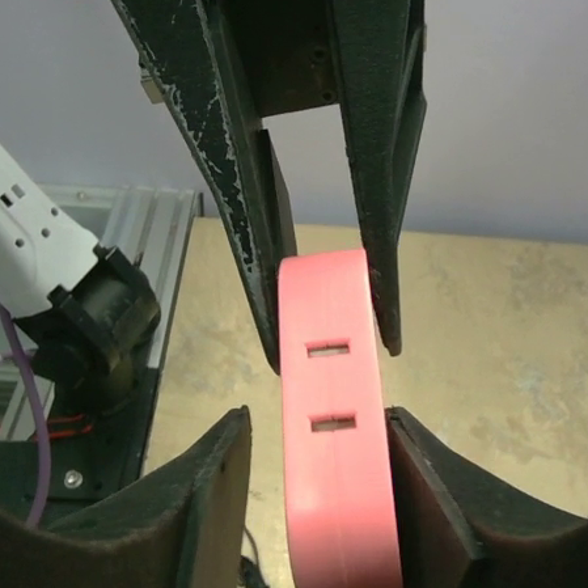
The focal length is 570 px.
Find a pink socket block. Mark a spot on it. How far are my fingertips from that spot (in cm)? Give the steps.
Where the fingertips would meet: at (317, 416), depth ≈ 14.8 cm
Pink socket block: at (343, 537), depth ≈ 8.3 cm
Forward = object depth − fingertip depth = 8.3 − 14.8 = -6.5 cm
Right of the fingertips ≈ 0.5 cm
Down from the fingertips ≈ 0.6 cm
Straight-line distance = √(forward² + right² + down²) = √((-6.5)² + 0.5² + 0.6²) = 6.5 cm
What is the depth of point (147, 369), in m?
0.522
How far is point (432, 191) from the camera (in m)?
0.704
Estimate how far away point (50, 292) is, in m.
0.367
